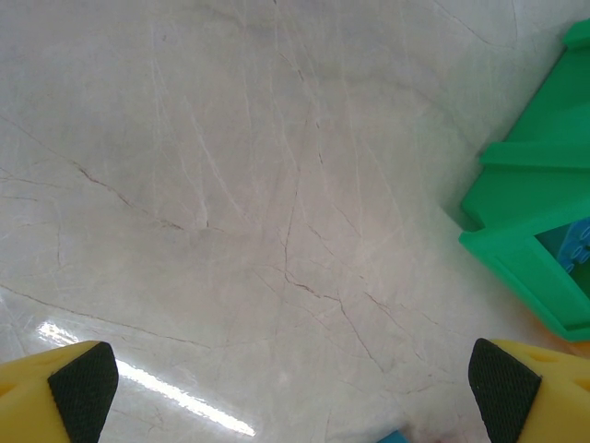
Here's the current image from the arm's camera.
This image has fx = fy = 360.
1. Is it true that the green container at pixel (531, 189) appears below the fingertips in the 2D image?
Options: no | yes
no
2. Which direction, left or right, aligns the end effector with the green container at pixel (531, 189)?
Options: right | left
right
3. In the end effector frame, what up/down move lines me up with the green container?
1.0 centimetres up
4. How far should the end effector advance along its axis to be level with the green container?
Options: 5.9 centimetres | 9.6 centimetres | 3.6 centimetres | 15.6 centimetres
9.6 centimetres
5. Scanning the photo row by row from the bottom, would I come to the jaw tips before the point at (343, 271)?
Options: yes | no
yes
